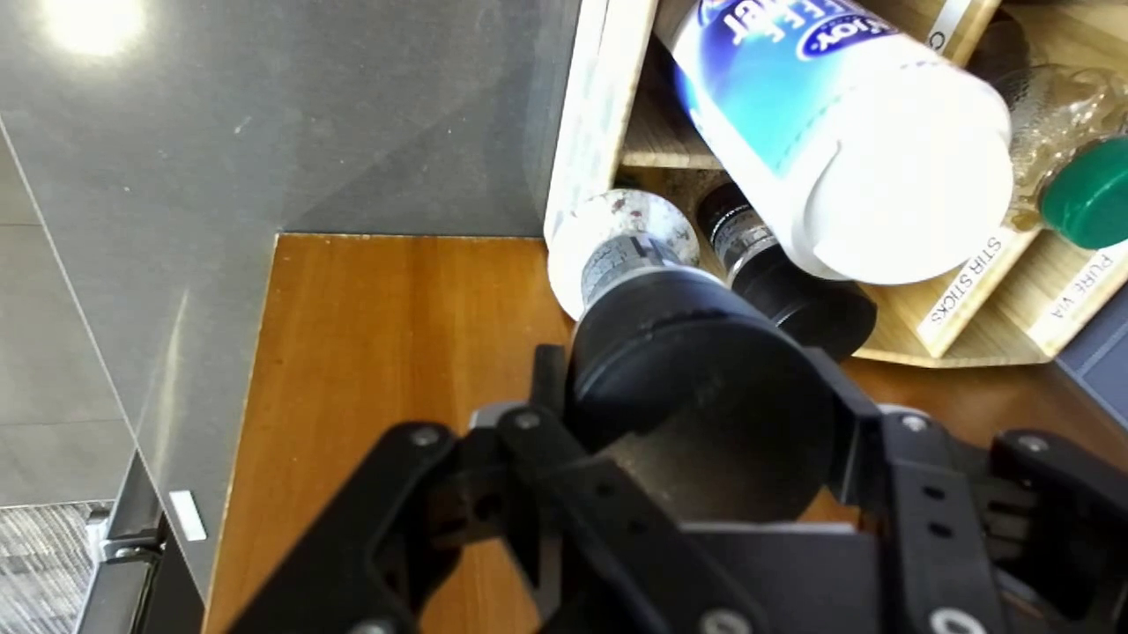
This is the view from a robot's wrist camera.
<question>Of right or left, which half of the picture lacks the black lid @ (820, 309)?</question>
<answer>left</answer>
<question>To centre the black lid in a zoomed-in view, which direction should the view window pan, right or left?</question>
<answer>right</answer>
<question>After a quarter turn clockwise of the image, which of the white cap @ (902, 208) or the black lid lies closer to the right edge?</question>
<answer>the white cap</answer>
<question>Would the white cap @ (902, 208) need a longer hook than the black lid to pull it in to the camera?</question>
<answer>no</answer>
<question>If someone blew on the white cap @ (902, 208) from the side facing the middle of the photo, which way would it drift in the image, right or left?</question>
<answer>right</answer>
